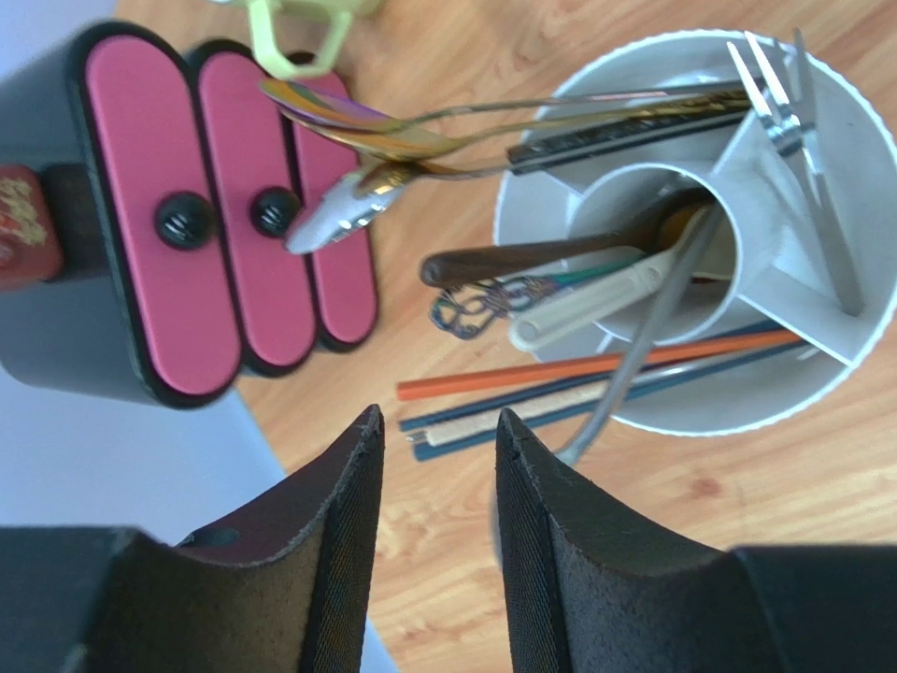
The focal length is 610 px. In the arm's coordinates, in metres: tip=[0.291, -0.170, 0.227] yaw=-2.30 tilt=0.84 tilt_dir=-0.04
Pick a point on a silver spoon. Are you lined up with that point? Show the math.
Silver spoon: at (640, 337)
Where the gripper would land, going straight down: (606, 333)
Gap right in the picture: about 0.016 m
Gap up in the picture: about 0.003 m
Picture right, in the arm's axes = (cos(yaw), sin(yaw)) = (cos(-2.30), sin(-2.30)) = (-0.666, -0.746)
Picture up, in the arm's axes = (-sin(yaw), cos(yaw)) = (0.746, -0.666)
Move = gap right * picture right + gap up * picture up = 0.016 * (-0.666, -0.746) + 0.003 * (0.746, -0.666) = (-0.008, -0.014) m
New position = tip + move = (0.291, -0.170) + (-0.008, -0.014) = (0.283, -0.184) m
Distance to move = sqrt((-0.008)^2 + (-0.014)^2) = 0.016 m
Lined up (within 0.02 m)? 0.016 < 0.02, so yes
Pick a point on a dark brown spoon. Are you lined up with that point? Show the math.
Dark brown spoon: at (511, 260)
Where the gripper would land, going straight down: (606, 333)
Gap right in the picture: about -0.020 m
Gap up in the picture: about 0.032 m
Picture right, in the arm's axes = (cos(yaw), sin(yaw)) = (cos(-2.30), sin(-2.30)) = (-0.666, -0.746)
Picture up, in the arm's axes = (-sin(yaw), cos(yaw)) = (0.746, -0.666)
Move = gap right * picture right + gap up * picture up = -0.020 * (-0.666, -0.746) + 0.032 * (0.746, -0.666) = (0.037, -0.006) m
New position = tip + move = (0.291, -0.170) + (0.037, -0.006) = (0.328, -0.176) m
Distance to move = sqrt(0.037^2 + (-0.006)^2) = 0.037 m
Lined up (within 0.02 m)? 0.037 >= 0.02, so no
